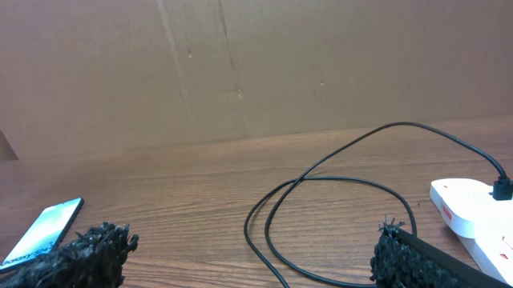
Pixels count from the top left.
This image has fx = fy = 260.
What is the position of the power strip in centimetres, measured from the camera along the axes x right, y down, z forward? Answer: (22.1, 7.3, 25.6)
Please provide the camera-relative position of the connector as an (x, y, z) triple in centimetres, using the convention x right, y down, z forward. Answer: (24.1, 4.1, 24.9)
